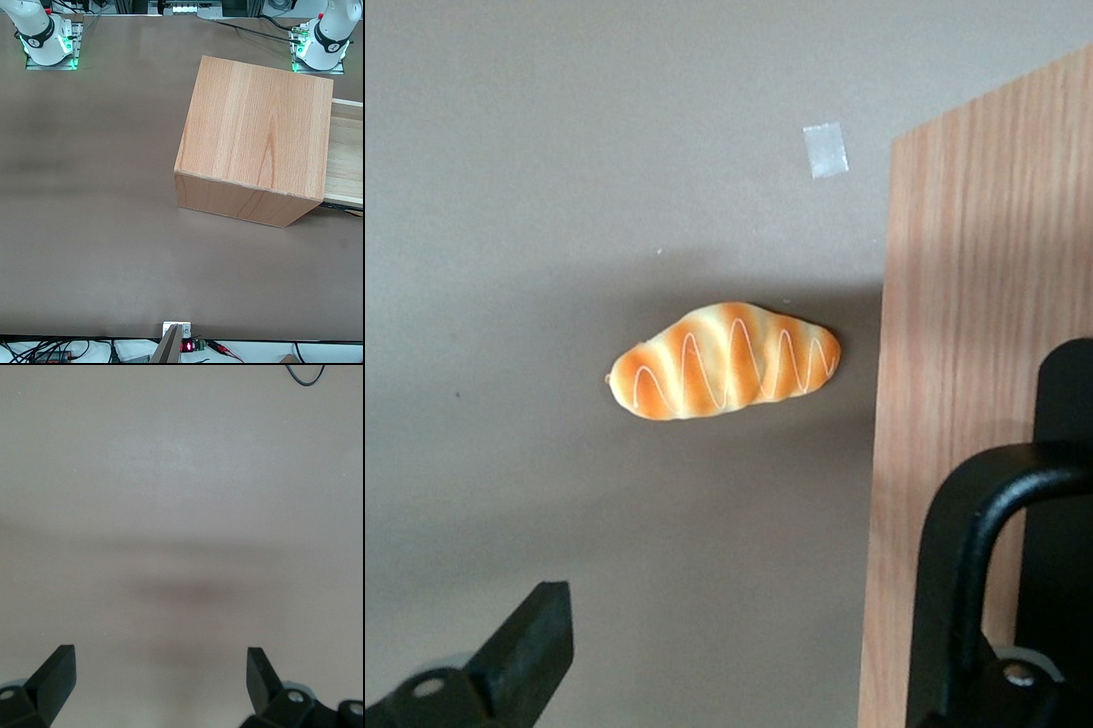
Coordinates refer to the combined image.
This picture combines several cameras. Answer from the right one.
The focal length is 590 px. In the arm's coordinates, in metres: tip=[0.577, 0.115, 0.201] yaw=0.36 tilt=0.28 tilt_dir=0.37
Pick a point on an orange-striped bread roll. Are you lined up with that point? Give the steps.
Orange-striped bread roll: pixel (722, 363)
Going straight down, the gripper lands at: (673, 419)
Offset right in the image ~ 0.027 m
Offset up in the image ~ 0.032 m
Image right, in the arm's axes = (cos(yaw), sin(yaw)) = (cos(0.36), sin(0.36)) = (0.936, 0.352)
Image up, in the arm's axes = (-sin(yaw), cos(yaw)) = (-0.352, 0.936)
Move = offset right * image right + offset up * image up = 0.027 * (0.936, 0.352) + 0.032 * (-0.352, 0.936) = (0.014, 0.039) m
Target = tip + move = (0.577, 0.115) + (0.014, 0.039) = (0.591, 0.154) m
Length of the move = sqrt(0.014**2 + 0.039**2) = 0.041 m
Lined up (within 0.02 m)? 0.041 >= 0.02, so no
